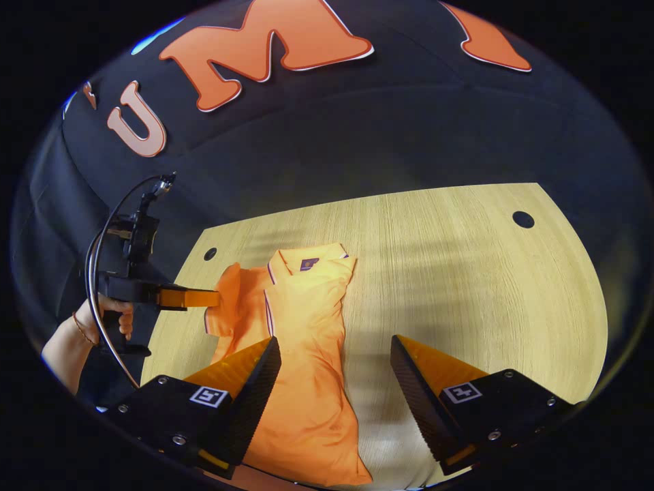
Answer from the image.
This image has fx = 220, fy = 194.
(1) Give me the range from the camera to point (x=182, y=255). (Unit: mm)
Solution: 767 millimetres
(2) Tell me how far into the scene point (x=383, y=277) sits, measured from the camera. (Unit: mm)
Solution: 372 millimetres
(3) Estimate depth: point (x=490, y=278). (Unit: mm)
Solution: 287 millimetres
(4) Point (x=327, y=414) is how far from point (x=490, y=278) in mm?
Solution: 350 millimetres
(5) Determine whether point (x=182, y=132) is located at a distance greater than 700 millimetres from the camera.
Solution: nope
